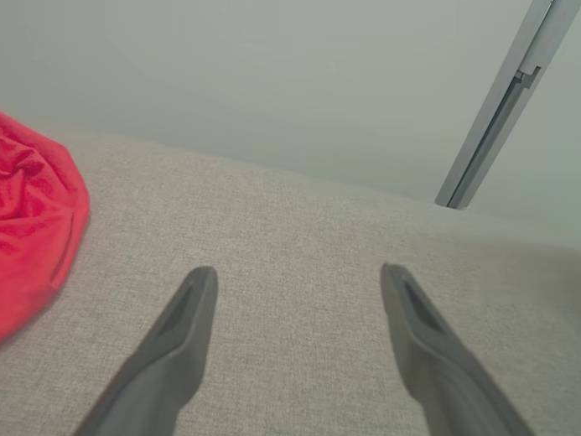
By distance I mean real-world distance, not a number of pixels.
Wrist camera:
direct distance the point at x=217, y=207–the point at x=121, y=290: 0.113 meters.
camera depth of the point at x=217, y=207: 0.318 meters.
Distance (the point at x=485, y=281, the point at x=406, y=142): 0.418 meters.
